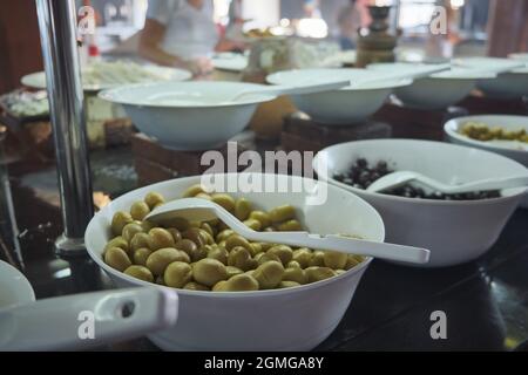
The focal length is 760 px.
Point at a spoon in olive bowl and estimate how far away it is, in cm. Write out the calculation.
Position in the image: (284, 238)
Endpoints: (153, 210), (427, 259)
Size in the image = √((427 − 153)² + (259 − 210)²) = 278 px
Real size ≈ 21.3 cm
Depth = focal length × real size ÷ size in the image = 760 × 21.3 ÷ 278 = 58.2 cm
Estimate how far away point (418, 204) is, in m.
0.649
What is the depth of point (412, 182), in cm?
74.4
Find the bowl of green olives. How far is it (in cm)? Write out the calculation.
Position in the image: (237, 265)
Endpoints: (89, 251), (364, 270)
Size in the image = √((364 − 89)² + (270 − 251)²) = 276 px
Real size ≈ 20.8 cm
Depth = focal length × real size ÷ size in the image = 760 × 20.8 ÷ 276 = 57.3 cm
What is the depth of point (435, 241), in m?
0.665
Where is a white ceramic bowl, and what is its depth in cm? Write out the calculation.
Position in the image: (256, 307)
Endpoints: (120, 286), (366, 265)
Size in the image = √((366 − 120)² + (286 − 265)²) = 247 px
Real size ≈ 17.7 cm
Depth = focal length × real size ÷ size in the image = 760 × 17.7 ÷ 247 = 54.5 cm
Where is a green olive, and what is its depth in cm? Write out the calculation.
Position in the image: (237, 284)
Endpoints: (212, 287), (257, 281)
Size in the image = √((257 − 212)² + (287 − 281)²) = 45 px
Real size ≈ 3.2 cm
Depth = focal length × real size ÷ size in the image = 760 × 3.2 ÷ 45 = 54.0 cm
